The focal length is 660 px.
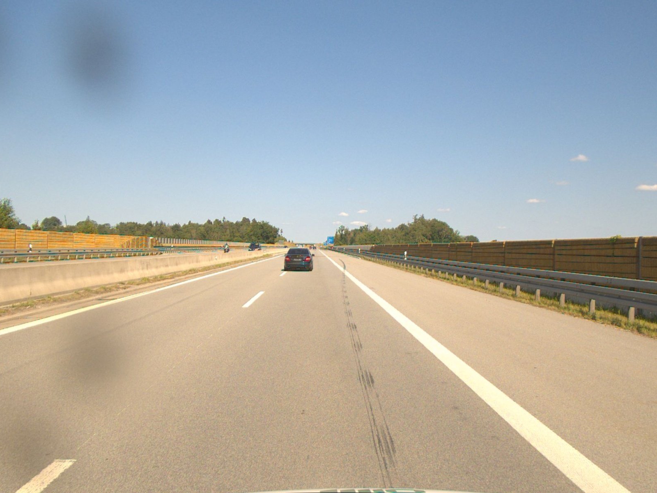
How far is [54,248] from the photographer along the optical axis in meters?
57.5

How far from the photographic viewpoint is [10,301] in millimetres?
15565

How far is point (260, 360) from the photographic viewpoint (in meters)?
8.89

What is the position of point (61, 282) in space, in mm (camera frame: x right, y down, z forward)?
(-7585, 975, 18937)

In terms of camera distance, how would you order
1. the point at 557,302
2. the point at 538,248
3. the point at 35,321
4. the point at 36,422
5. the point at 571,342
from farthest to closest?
the point at 538,248 > the point at 557,302 > the point at 35,321 > the point at 571,342 > the point at 36,422

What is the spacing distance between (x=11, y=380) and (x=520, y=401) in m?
5.49

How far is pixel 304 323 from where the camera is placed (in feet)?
43.7

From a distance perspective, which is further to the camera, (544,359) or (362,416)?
(544,359)

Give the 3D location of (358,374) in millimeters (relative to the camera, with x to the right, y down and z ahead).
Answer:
(359, 1467, 7944)

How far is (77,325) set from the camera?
12.6m

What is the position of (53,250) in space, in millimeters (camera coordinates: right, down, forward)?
(-22024, 295, 53336)

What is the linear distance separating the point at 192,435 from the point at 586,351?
6.73 meters

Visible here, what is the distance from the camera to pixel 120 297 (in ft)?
64.6

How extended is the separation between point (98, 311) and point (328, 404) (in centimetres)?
1035

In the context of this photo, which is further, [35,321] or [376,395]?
[35,321]

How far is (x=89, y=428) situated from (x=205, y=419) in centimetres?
96

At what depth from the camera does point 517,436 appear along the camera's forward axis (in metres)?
5.56

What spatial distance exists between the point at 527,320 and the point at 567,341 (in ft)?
10.7

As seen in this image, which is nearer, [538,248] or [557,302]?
[557,302]

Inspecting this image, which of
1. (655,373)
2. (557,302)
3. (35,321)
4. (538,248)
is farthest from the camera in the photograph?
(538,248)

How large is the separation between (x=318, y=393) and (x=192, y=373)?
180 cm

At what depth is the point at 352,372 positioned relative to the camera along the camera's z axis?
8.08m

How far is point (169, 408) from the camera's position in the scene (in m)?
6.22
